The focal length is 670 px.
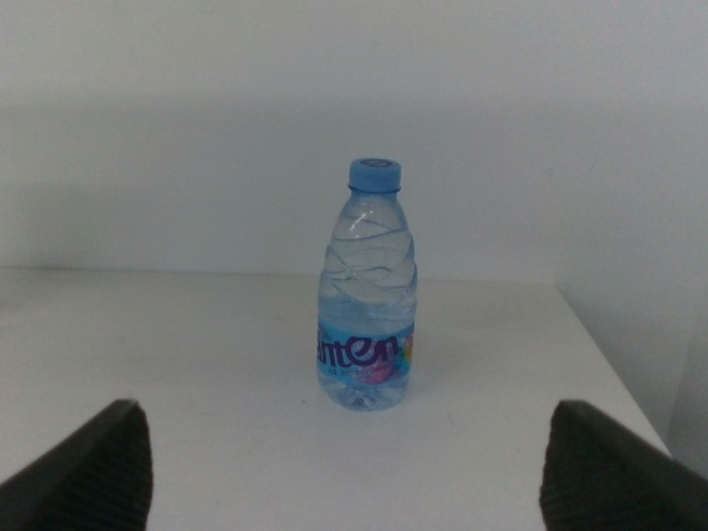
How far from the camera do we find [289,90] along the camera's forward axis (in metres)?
0.607

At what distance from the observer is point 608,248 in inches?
26.48

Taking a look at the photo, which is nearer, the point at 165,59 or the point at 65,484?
the point at 65,484

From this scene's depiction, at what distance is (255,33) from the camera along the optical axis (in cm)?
58.6

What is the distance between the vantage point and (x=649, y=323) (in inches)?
27.77

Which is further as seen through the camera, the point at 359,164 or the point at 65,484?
the point at 359,164

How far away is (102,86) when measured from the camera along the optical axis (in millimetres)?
603

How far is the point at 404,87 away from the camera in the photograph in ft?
1.995

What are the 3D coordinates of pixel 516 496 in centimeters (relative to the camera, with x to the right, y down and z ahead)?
(9.4, 13.4, 39.4)

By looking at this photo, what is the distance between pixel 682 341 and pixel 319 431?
1.492 ft

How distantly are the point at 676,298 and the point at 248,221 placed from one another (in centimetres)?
43.6

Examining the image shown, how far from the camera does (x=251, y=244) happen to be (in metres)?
0.666

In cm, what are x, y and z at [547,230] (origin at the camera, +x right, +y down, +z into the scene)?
(18.9, -3.4, 66.5)

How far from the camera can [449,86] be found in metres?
0.608

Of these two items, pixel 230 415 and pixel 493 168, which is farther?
pixel 493 168

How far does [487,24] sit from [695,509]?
563 millimetres

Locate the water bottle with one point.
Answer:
[368, 288]

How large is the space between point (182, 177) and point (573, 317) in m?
0.389
